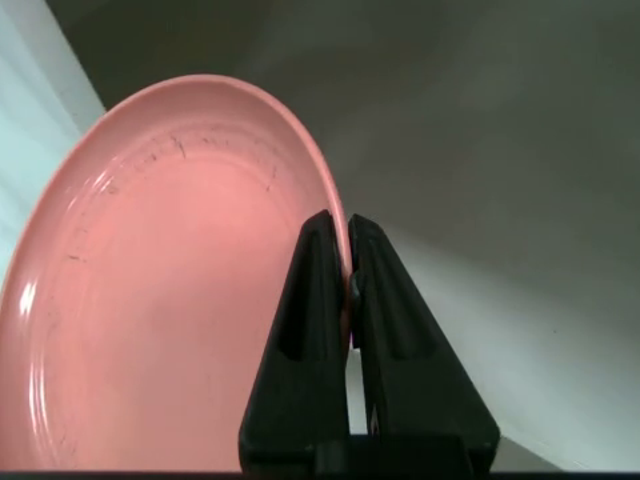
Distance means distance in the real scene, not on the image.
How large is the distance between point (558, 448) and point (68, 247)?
0.763 feet

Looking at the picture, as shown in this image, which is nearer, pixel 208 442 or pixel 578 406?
pixel 208 442

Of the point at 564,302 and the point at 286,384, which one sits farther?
the point at 564,302

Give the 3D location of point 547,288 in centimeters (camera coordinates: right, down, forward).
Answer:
(12.3, 2.7, 23.7)

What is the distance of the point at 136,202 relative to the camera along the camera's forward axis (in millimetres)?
171

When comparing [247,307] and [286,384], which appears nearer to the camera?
[286,384]

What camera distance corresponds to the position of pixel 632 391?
20.1cm

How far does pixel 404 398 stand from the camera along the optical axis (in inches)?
2.81

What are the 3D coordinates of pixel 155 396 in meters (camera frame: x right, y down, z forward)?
(-0.058, 0.055, 0.151)

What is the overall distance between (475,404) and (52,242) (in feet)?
0.590

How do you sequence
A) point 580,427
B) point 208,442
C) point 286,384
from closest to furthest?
point 286,384 < point 208,442 < point 580,427

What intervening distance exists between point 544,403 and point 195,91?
0.205 metres

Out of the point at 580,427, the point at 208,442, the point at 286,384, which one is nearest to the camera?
the point at 286,384

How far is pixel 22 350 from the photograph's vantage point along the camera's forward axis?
6.80 inches

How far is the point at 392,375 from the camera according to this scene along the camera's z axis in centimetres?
7.5

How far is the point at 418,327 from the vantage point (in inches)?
3.33

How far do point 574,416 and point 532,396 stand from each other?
18mm

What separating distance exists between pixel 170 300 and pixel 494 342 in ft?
0.529

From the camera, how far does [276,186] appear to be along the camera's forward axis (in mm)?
139

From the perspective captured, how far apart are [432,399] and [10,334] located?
0.179 metres

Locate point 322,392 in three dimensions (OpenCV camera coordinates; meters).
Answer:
(0.000, 0.025, 0.071)

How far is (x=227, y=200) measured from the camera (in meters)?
0.150

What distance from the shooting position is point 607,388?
20.4 centimetres
